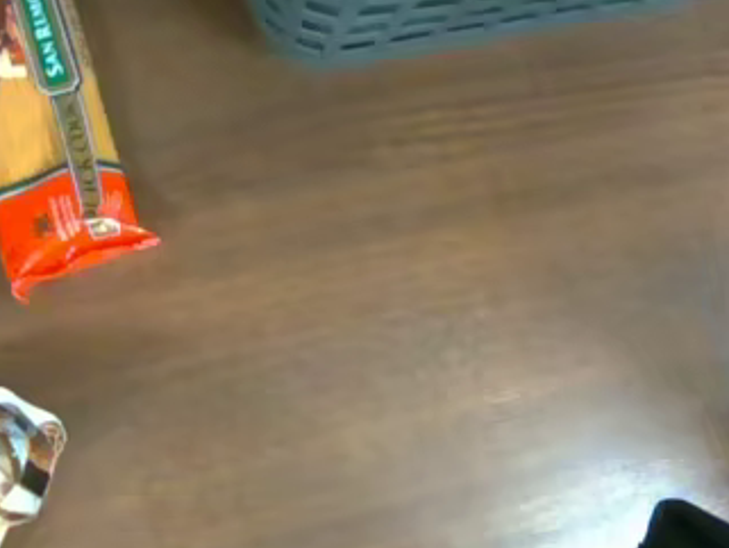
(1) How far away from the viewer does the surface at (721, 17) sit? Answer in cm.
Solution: About 57.5 cm
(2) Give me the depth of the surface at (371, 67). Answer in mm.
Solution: About 499 mm
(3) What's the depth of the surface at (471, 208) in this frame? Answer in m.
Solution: About 0.496 m
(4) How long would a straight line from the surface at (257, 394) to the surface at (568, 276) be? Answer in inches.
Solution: About 8.6 in
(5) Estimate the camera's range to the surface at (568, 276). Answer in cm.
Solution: About 50.3 cm
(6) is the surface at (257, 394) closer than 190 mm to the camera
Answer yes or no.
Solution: No
